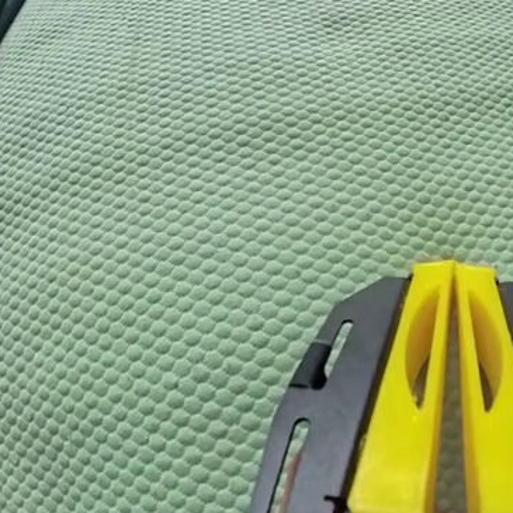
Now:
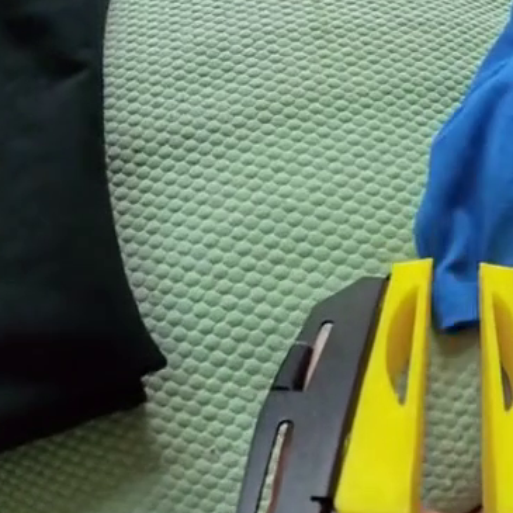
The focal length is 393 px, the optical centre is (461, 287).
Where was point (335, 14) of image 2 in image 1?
[147, 69]
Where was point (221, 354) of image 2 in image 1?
[0, 416]
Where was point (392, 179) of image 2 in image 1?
[147, 243]
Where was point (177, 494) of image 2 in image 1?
out of view
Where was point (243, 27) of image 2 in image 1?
[67, 94]
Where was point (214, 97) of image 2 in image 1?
[27, 168]
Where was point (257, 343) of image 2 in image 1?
[22, 410]
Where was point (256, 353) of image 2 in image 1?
[22, 419]
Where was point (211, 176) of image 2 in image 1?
[11, 245]
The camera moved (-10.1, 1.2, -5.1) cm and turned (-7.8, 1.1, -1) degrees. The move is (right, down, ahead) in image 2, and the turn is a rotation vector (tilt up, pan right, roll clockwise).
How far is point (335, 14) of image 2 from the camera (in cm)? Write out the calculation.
Same point in image 1: (147, 69)
Lens distortion: too large to triangulate
Depth ~ 18.3 cm
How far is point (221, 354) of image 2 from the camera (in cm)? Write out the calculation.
Same point in image 1: (0, 416)
Lens distortion: too large to triangulate
Depth ~ 14.0 cm
